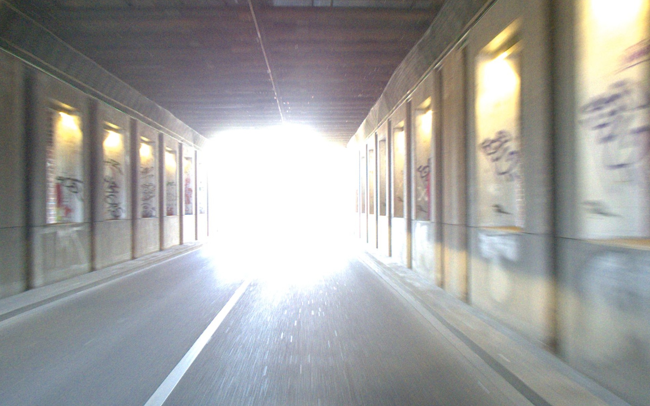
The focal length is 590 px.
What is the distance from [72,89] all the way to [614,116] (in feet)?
34.6

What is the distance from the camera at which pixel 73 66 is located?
1236 cm

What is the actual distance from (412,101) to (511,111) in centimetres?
535

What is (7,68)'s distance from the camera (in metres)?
9.40

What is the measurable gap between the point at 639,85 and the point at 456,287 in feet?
16.2

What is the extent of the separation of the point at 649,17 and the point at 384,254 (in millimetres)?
13140

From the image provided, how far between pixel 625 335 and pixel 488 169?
405 centimetres

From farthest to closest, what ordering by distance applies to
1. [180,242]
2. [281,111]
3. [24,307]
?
[180,242] → [281,111] → [24,307]

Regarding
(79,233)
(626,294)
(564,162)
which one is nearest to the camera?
(626,294)

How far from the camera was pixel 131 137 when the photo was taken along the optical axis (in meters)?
16.2

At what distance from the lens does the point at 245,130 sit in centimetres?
2544

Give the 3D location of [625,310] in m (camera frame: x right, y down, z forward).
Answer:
(2.29, 0.78, 4.52)

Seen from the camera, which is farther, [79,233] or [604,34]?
[79,233]

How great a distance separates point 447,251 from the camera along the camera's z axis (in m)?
10.1

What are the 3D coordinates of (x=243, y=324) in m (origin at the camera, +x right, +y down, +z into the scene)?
(-1.06, 1.50, 7.66)

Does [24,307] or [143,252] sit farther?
[143,252]

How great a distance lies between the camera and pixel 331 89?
53.7 ft

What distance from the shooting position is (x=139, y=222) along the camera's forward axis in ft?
55.6

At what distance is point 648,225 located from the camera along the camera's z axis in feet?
17.0

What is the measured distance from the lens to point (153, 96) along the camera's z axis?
17.1m

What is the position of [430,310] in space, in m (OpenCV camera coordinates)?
(1.57, 1.53, 8.85)

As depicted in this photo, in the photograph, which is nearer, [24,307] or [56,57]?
[24,307]

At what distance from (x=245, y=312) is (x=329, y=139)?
2119cm
